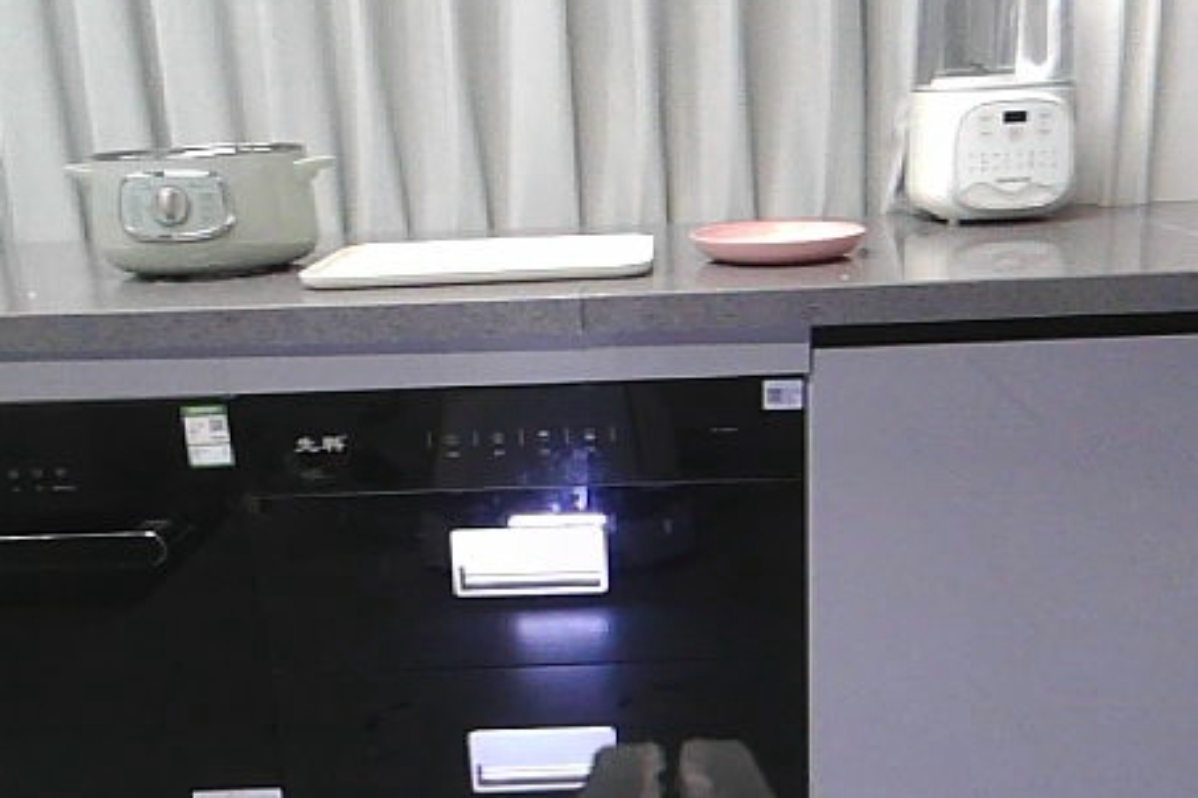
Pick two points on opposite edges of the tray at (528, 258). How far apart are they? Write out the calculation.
True size ≈ 37.5 cm
Endpoints: (305, 269), (653, 253)
Size in the image = √((653 − 305)² + (269 − 253)²) = 348 px
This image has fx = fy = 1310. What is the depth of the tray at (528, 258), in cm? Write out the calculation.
Distance = focal length × true size / size in the image = 1310 × 37.5 / 348 = 141.2 cm
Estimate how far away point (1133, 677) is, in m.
1.41
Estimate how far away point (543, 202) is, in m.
1.86
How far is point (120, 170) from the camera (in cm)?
142.4
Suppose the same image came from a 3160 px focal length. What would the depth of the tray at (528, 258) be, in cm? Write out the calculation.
Distance = focal length × true size / size in the image = 3160 × 37.5 / 348 = 340.5 cm
